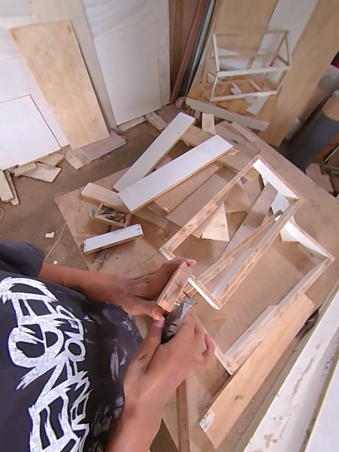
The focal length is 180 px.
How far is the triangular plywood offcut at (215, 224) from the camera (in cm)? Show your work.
Endpoints: (222, 203), (222, 241)
True span ≈ 16.5 cm
Span in the image = 241 - 203 = 38 px
Distance from the camera = focal length * true span / span in the image = 180 * 16.5 / 38 = 78.2 cm
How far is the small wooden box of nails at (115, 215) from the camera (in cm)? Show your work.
Endpoints: (96, 211), (129, 222)
True span ≈ 15.5 cm
Span in the image = sqrt((129 - 96)^2 + (222 - 211)^2) = 35 px
Distance from the camera = focal length * true span / span in the image = 180 * 15.5 / 35 = 79.7 cm
